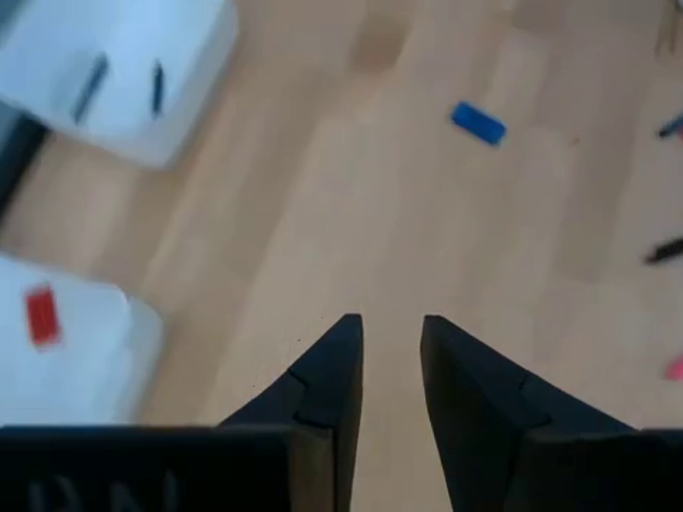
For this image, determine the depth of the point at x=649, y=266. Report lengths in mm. 394 mm.
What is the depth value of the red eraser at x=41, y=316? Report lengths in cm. The camera is 39.0 cm from the red eraser at x=41, y=316.
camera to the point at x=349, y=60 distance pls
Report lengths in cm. About 45.2 cm.
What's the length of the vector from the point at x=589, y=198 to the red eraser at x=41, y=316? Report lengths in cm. 48.9 cm
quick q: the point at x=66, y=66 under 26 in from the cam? Yes.
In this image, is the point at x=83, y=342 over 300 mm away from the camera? Yes.
